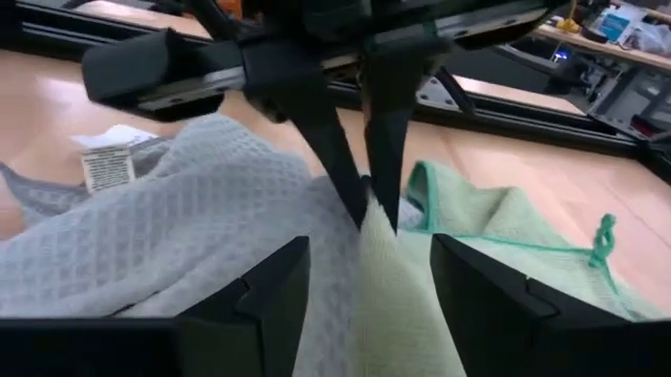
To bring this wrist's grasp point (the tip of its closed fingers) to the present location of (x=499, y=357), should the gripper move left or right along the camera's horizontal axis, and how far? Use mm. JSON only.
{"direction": "right", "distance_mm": 23}

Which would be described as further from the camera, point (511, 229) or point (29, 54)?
point (29, 54)

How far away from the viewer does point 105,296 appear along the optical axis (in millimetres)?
124

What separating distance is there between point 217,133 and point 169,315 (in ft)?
0.404

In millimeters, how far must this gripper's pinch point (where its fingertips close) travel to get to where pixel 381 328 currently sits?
31

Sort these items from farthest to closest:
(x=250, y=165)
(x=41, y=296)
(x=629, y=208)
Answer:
(x=629, y=208)
(x=250, y=165)
(x=41, y=296)

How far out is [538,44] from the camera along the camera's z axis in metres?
1.990

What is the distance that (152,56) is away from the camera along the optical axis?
11.6cm

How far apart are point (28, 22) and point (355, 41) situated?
34.4 centimetres

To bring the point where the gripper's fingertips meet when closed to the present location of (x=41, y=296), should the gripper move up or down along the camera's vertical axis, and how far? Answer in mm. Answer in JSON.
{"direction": "down", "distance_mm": 20}

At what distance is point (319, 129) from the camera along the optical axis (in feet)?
0.422

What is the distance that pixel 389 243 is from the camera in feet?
0.415

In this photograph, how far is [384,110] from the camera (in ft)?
0.425

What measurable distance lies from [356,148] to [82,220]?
0.211 metres

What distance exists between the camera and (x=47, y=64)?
29.1 centimetres

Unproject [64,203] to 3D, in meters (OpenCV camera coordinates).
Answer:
(-0.138, 0.007, 0.170)

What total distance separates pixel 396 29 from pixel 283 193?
9.3 centimetres

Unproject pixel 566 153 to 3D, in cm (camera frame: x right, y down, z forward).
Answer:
(28.1, -4.4, 41.0)

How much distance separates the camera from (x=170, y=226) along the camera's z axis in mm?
152

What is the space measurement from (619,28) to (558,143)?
95.14 inches

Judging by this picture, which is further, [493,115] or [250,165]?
[493,115]

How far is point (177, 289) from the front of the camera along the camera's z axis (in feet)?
0.428

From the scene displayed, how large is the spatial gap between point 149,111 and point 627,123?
3612 mm

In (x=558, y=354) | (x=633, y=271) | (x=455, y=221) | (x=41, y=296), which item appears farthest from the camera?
(x=633, y=271)

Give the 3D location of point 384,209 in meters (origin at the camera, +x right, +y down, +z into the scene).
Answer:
(0.019, 0.008, 0.138)

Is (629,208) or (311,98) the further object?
(629,208)

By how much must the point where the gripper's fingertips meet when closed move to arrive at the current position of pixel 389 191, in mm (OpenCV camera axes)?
(11, -18, 27)
